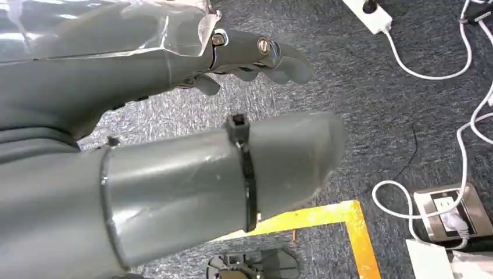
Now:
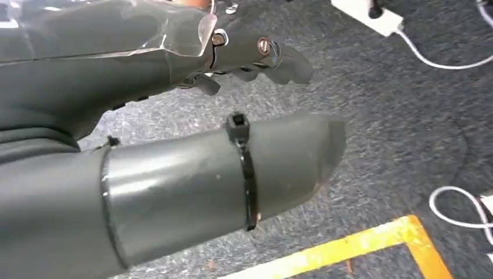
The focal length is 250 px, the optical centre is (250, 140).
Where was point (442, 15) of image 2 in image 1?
[427, 24]
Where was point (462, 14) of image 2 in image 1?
[445, 27]
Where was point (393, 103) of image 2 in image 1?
[365, 99]
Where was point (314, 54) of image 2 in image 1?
[304, 37]
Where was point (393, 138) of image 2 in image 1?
[357, 131]
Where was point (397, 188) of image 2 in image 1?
[349, 175]
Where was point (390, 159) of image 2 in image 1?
[350, 149]
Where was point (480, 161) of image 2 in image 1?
[421, 163]
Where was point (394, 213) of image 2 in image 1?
[342, 196]
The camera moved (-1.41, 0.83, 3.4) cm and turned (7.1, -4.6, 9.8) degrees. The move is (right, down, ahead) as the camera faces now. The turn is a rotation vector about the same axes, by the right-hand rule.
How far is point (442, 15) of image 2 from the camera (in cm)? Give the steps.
Match in image 1: (427, 24)
Lens distortion: small
With the camera's turn undone = (427, 24) rotated by (-7.1, 4.6, -9.8) degrees = (427, 25)
Shift in x = 427 − 442 = -15 px
Pixels from centre = 427 − 250 = 177 px
Depth = (focal length × move right − pixels from centre × move ahead) / shift = (250 × (-1.41) − 177 × 3.4) / (-15) = (-352.5 − 601.8) / (-15) = -954.3 / (-15) = 63.6 cm
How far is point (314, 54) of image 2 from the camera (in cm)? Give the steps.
Match in image 1: (304, 37)
Lens distortion: small
With the camera's turn undone = (304, 37) rotated by (-7.1, 4.6, -9.8) degrees = (307, 61)
Shift in x = 307 − 314 = -7 px, too small to triangulate
Estimated depth ≈ 76.3 cm
